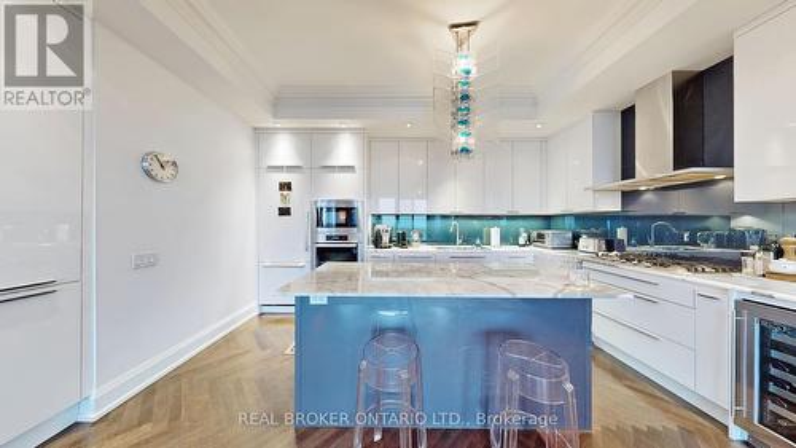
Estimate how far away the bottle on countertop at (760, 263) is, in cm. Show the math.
Edge pixels: (760, 248), (760, 276)
Physical span ≈ 18.1 cm
Apparent span = 276 − 248 = 28 px
Focal length ≈ 350 px
Depth = focal length × physical span ÷ apparent span = 350 × 18.1 ÷ 28 = 226.3 cm
